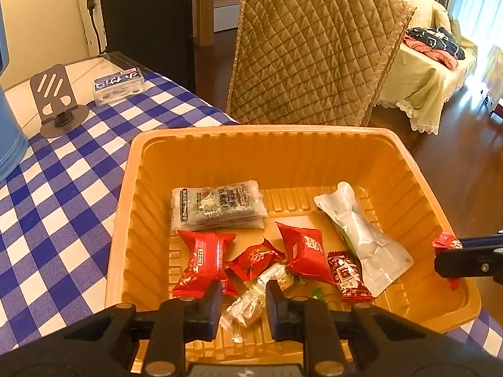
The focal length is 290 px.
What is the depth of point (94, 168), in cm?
31.4
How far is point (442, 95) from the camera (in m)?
1.24
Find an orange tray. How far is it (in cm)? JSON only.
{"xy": [442, 218], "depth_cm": 21.6}
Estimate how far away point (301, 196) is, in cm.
30.3
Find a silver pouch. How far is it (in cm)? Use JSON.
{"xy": [362, 238], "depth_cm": 25.1}
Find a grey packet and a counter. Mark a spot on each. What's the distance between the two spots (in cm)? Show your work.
Grey packet: pixel (217, 205), depth ≈ 26.1 cm
Counter: pixel (40, 234), depth ≈ 25.5 cm
Difference in the image plane ≈ 19.9 cm
Depth difference = 26.1 - 25.5 = 0.6 cm
Total distance = sqrt(difference in the image plane^2 + depth difference^2) = sqrt(19.9^2 + 0.6^2) = 19.9 cm
